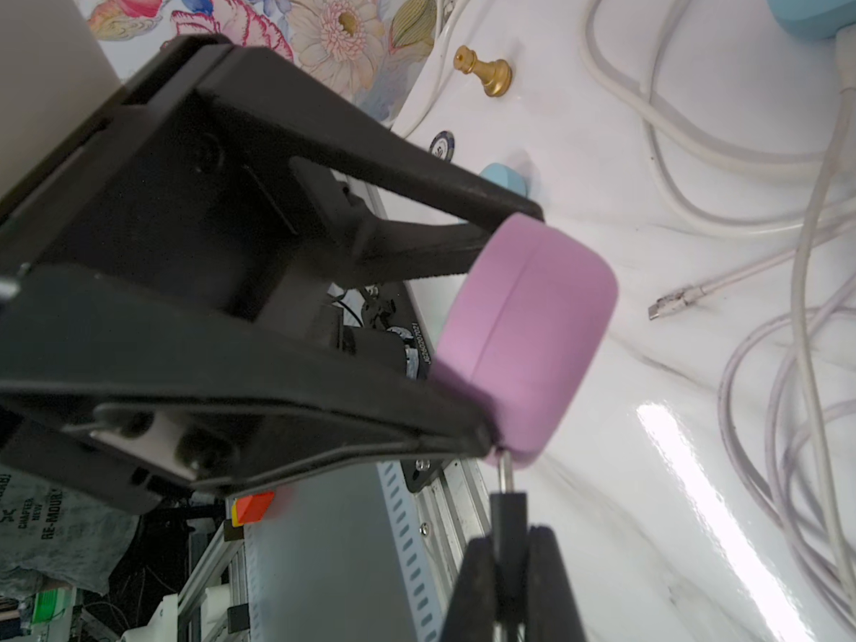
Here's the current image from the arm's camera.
Query: open gripper how much for the purple case? I need it in millimetres. Roughly is fine. Don't use digits.
Result: Twenty-seven millimetres
Query: Work out which of the loose plug and the gold pawn is closer to the camera.
Result: The loose plug
Query: Depth reading at the purple case? I need it in millimetres. Roughly is fine. Don't use digits.
Result: Eighty-five millimetres
